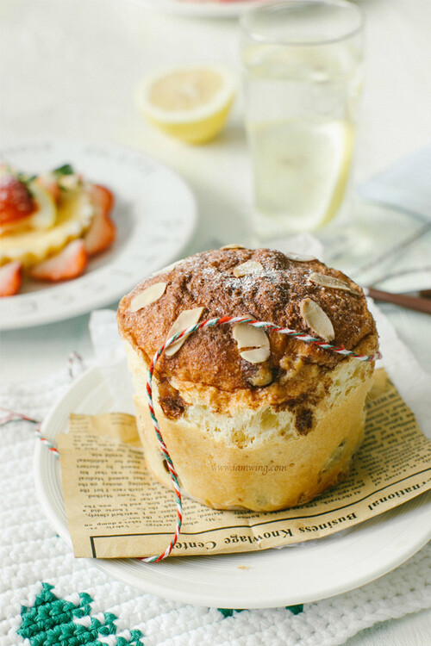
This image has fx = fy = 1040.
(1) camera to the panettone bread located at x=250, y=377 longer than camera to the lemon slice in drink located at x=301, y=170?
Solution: no
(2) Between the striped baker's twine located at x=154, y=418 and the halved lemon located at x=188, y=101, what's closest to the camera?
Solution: striped baker's twine
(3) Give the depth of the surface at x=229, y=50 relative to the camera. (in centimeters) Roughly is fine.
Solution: 75
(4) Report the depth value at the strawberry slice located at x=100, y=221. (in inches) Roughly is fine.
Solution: 22
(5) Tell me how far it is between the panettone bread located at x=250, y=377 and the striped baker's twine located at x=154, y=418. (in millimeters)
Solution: 38
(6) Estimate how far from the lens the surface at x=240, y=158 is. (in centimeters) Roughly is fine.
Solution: 63
